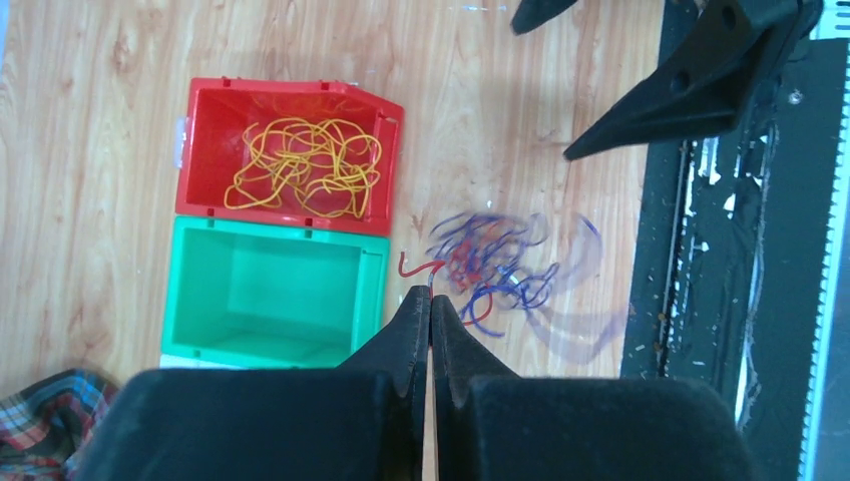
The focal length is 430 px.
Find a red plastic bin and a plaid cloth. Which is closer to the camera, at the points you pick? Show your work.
Red plastic bin: pixel (232, 102), depth ≈ 39.5 cm
Plaid cloth: pixel (51, 415), depth ≈ 45.0 cm
Depths: 39.5 < 45.0
Answer: red plastic bin
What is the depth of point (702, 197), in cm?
38.8
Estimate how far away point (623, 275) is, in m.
0.40
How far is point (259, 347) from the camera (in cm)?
38.9
